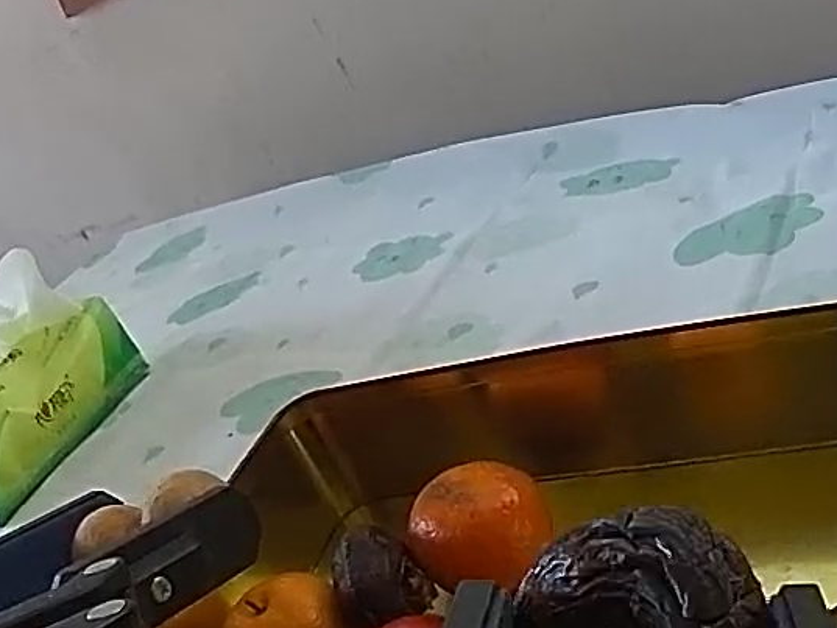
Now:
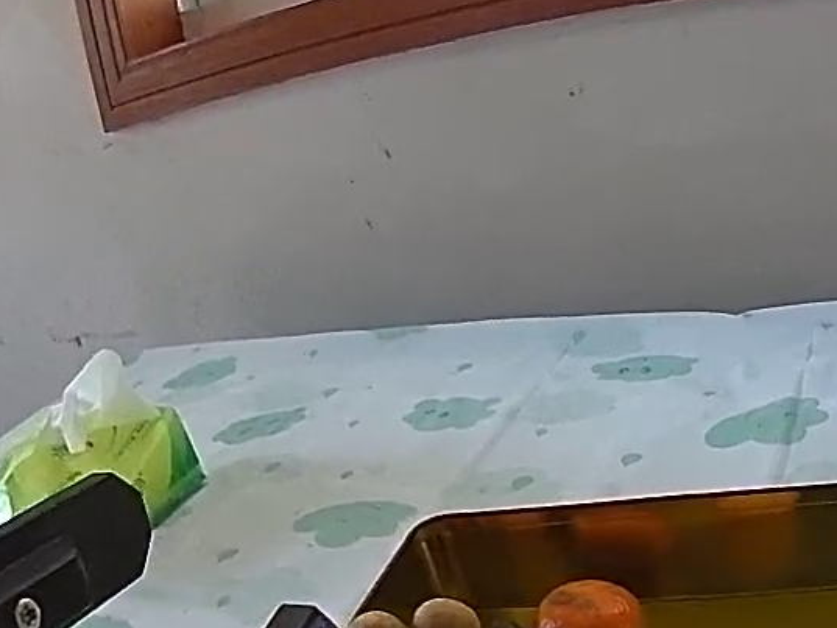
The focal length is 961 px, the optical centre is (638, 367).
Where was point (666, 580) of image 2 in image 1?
[604, 447]
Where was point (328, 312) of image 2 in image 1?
[315, 162]
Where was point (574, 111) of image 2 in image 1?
out of view
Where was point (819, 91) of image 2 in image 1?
out of view
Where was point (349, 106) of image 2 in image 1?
out of view
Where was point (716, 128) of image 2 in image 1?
out of view
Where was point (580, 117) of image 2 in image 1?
out of view
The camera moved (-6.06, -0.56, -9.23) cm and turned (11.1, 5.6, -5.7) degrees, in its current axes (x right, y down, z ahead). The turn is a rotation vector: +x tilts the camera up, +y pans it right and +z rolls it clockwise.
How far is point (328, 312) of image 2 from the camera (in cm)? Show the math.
Same point in image 1: (315, 162)
Lens distortion: too large to triangulate
Estimated depth ≈ 93.7 cm
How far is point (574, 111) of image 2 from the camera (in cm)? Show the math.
Same point in image 1: out of view, so can't triangulate
Estimated depth ≈ 77.5 cm
